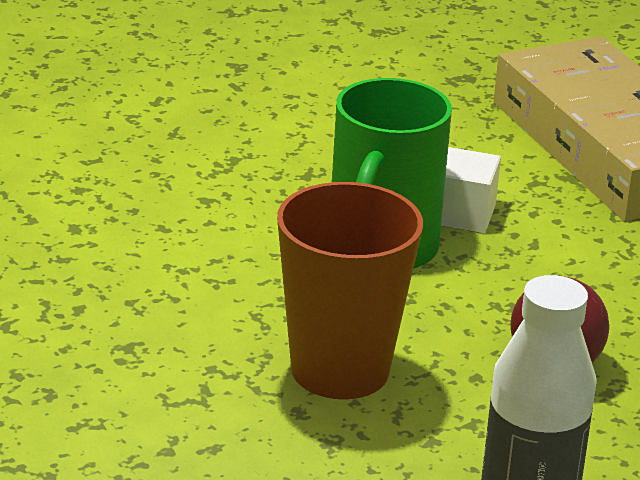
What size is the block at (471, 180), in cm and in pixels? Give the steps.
Physical size ≈ 5.2 cm
Endpoints: (466, 230), (474, 152)
Size in the image = √((474 - 466)² + (230 - 152)²) = 78 px
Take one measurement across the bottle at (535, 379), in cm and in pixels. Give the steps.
Physical size ≈ 4.9 cm
Endpoints: (493, 374), (595, 387)
Size in the image = √((595 - 493)² + (387 - 374)²) = 103 px
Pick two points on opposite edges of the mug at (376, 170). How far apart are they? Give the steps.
Physical size ≈ 7.0 cm
Endpoints: (333, 166), (445, 177)
Size in the image = √((445 - 333)² + (177 - 166)²) = 113 px
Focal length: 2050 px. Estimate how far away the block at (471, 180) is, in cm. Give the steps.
Distance = focal length × physical size / size in the image = 2050 × 5.2 / 78 = 136.7 cm
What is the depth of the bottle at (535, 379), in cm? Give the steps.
Distance = focal length × physical size / size in the image = 2050 × 4.9 / 103 = 97.5 cm
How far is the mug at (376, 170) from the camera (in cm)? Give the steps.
Distance = focal length × physical size / size in the image = 2050 × 7.0 / 113 = 127.0 cm
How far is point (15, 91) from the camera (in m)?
1.45
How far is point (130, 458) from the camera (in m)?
1.10
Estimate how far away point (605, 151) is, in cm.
134.3
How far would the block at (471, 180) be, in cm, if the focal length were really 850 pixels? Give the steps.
Distance = focal length × physical size / size in the image = 850 × 5.2 / 78 = 56.7 cm
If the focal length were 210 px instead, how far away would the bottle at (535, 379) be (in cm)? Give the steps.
Distance = focal length × physical size / size in the image = 210 × 4.9 / 103 = 10.0 cm
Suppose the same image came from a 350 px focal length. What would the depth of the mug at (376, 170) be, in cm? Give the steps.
Distance = focal length × physical size / size in the image = 350 × 7.0 / 113 = 21.7 cm
